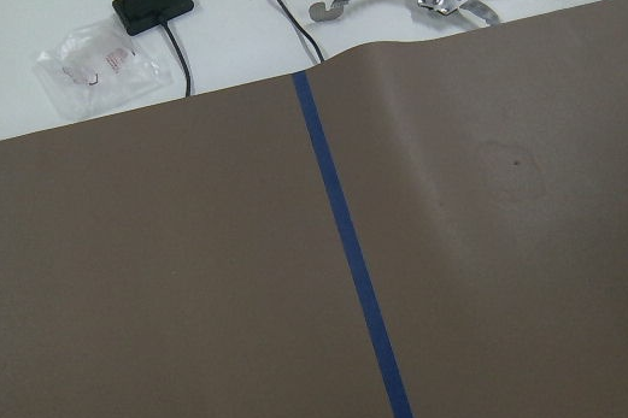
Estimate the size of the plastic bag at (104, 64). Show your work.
Physical size: about 9.9 cm
Edges: (46, 90), (139, 49)
Apparent size = sqrt((139 - 46)^2 + (90 - 49)^2) = 102 px
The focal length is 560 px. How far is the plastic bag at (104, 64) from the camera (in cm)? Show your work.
Depth = focal length * physical size / apparent size = 560 * 9.9 / 102 = 54.4 cm
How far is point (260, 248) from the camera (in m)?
0.358
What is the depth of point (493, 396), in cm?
31.4
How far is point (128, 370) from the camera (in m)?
0.334
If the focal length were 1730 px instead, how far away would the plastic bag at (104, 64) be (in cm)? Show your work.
Depth = focal length * physical size / apparent size = 1730 * 9.9 / 102 = 167.9 cm
